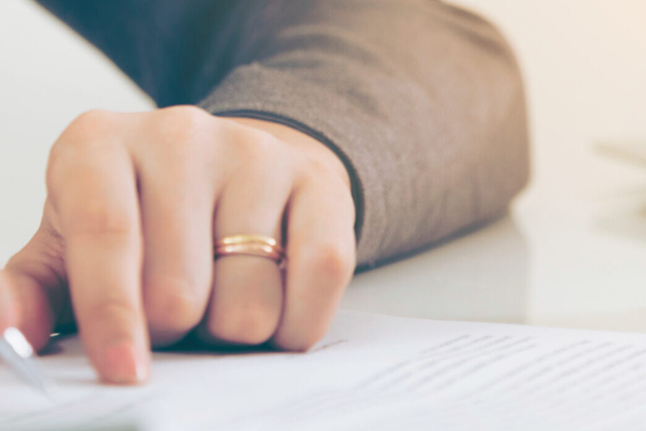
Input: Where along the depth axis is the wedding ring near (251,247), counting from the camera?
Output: ~47.5 cm
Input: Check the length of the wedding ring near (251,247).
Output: ~1.9 cm
